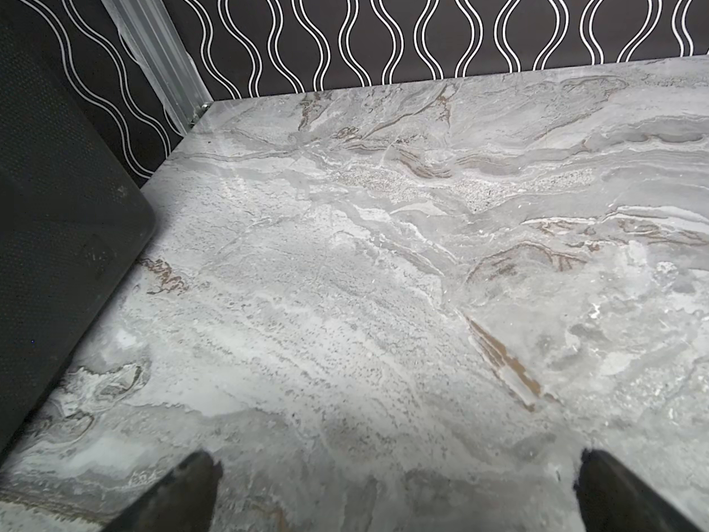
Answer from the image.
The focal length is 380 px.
Identify the one closer to the camera: point (474, 234) or point (554, 134). Answer in a sentence.
=> Between point (474, 234) and point (554, 134), the one more in the foreground is point (474, 234).
Point (52, 328): more than 43 centimeters from the lens or not? Yes or no?
=> No.
How much farther than point (76, 413) is point (402, 175) from the camera? Answer in a sentence.
=> With point (76, 413) set to zero depth, point (402, 175) sits at 7.0 centimeters.
What's the distance between point (604, 165) and point (554, 134)? Answer in a sentence.
=> The 3D distance between point (604, 165) and point (554, 134) comes to 4.8 centimeters.
depth of point (231, 190)
Answer in a sentence.
=> Point (231, 190) is at a depth of 31.3 centimeters.
What's the z-distance of point (604, 165) from the camera? Answer in a sentence.
=> Along the camera's viewing axis, point (604, 165) is 23.7 centimeters out.
Distance between point (402, 175) and point (76, 413) please
Answer in a sentence.
=> As the crow flies, point (402, 175) to point (76, 413) is 22.9 centimeters.
